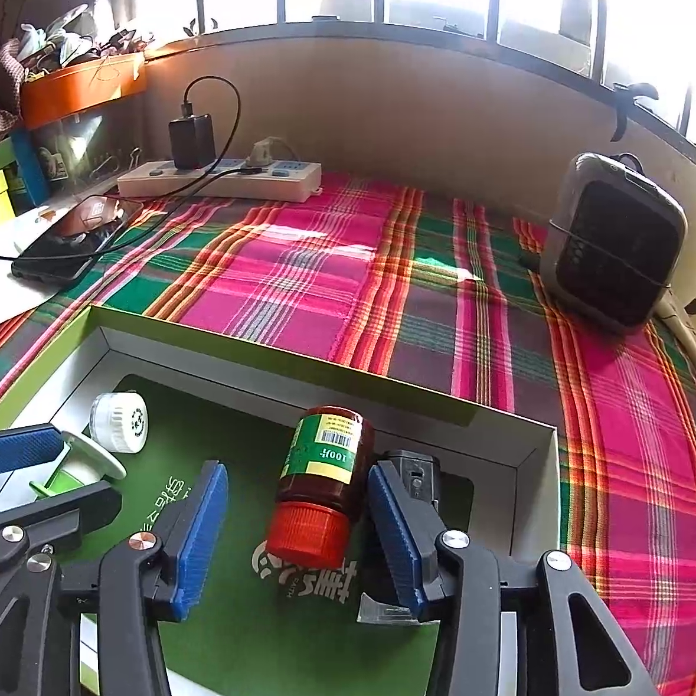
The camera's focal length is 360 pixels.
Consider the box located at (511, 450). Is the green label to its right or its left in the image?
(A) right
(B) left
(B) left

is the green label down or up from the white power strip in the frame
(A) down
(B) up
(A) down

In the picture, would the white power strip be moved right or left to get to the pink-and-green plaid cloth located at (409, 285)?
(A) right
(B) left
(A) right

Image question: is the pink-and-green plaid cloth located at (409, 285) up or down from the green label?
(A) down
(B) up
(B) up

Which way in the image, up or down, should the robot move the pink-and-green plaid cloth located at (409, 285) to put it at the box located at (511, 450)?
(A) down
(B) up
(A) down

